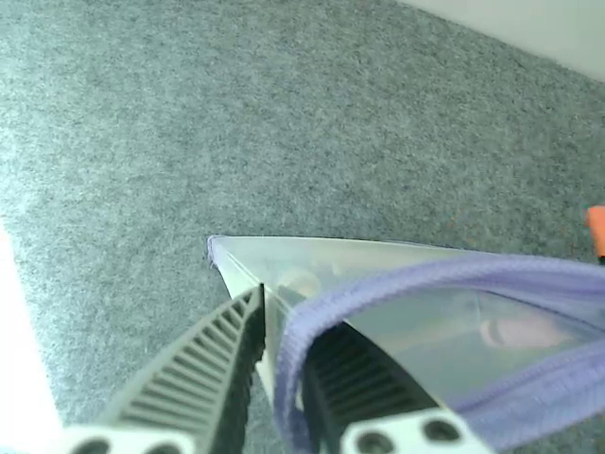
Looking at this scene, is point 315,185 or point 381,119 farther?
point 381,119

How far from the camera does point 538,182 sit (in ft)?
1.251

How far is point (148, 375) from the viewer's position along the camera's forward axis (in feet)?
0.309

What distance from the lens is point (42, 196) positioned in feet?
0.918

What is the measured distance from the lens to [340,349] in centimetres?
11.0

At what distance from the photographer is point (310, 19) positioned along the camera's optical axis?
1.248ft

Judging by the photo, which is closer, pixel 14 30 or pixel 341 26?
pixel 14 30

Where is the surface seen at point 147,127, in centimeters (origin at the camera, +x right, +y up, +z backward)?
(-11.2, 7.3, -31.2)

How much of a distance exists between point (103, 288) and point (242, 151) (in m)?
0.136

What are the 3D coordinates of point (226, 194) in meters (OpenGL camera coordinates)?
(-0.054, 0.024, -0.311)

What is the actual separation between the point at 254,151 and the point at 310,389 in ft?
0.812

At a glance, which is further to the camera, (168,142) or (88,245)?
(168,142)

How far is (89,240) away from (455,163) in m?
0.290

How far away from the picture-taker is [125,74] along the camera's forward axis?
1.055ft

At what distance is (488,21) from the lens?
0.417 meters

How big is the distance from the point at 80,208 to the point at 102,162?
0.120 ft

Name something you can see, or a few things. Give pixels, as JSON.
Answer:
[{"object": "pouch", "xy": [378, 275]}]

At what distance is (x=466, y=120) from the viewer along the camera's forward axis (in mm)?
385
